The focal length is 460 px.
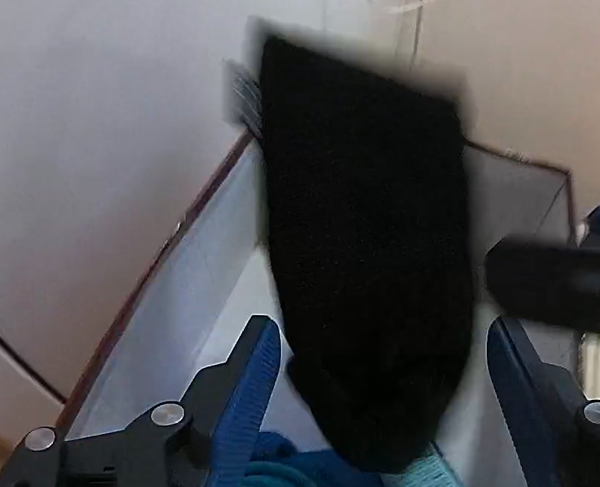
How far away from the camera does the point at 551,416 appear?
7.3 centimetres

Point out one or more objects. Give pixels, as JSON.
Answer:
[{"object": "black knit cloth", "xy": [367, 247]}]

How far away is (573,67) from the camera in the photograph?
495 millimetres

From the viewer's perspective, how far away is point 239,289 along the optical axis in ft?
0.960

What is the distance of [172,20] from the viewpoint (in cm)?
21.2

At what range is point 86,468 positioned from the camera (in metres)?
0.073

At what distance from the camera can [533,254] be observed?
0.262 feet

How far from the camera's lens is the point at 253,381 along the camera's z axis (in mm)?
100

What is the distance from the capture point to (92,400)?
15.8 cm

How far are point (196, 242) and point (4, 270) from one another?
0.096 metres

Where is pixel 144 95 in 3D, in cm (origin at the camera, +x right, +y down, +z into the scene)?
(-8.3, -7.4, 22.0)

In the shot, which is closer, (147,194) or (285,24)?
(147,194)

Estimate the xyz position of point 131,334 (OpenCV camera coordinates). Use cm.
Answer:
(-7.2, 3.9, 18.2)

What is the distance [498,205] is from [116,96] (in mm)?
224

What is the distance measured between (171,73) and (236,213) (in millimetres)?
87

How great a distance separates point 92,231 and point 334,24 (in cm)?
29.2

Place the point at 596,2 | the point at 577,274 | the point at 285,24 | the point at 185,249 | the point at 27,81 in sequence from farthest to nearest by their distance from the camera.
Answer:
the point at 596,2
the point at 285,24
the point at 185,249
the point at 27,81
the point at 577,274

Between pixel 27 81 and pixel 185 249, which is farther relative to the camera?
pixel 185 249
